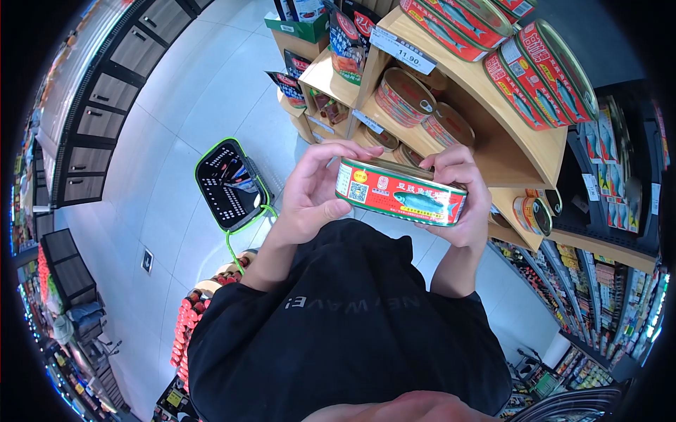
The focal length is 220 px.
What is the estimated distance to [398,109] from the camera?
1.538 feet

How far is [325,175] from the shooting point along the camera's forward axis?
24.9cm

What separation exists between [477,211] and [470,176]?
0.146 ft

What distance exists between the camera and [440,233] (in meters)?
0.222

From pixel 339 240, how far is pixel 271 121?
1316mm

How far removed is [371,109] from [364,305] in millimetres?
482

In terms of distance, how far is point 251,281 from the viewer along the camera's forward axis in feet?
1.157

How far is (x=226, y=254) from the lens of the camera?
5.294ft

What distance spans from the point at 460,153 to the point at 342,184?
129 millimetres

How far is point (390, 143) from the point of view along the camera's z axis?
81.0 centimetres

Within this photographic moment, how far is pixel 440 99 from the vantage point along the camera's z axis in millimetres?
476

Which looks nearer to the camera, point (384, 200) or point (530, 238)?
point (384, 200)

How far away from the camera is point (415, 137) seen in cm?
55.3

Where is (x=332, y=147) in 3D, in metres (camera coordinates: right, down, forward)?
(-0.012, -0.070, 0.202)

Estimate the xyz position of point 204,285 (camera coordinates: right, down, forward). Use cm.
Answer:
(-75.4, 35.4, 95.6)

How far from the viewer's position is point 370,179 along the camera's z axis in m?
0.196

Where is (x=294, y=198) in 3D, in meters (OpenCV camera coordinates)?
(-0.053, -0.023, 0.225)

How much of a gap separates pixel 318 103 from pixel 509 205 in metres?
0.743

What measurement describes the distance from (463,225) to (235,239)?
180.5 centimetres
